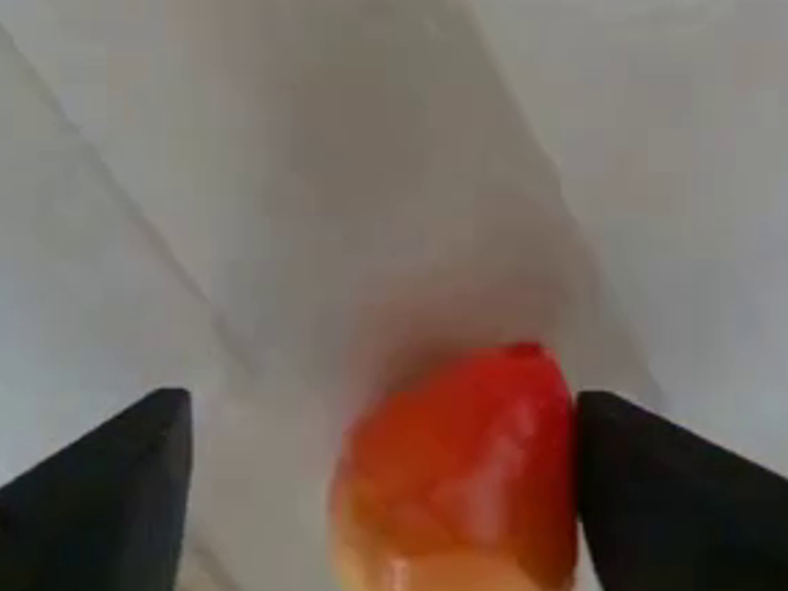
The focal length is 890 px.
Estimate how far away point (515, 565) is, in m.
0.097
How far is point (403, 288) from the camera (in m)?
0.109
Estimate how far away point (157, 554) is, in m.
0.087
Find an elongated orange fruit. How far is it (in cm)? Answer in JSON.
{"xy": [452, 515], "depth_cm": 9.6}
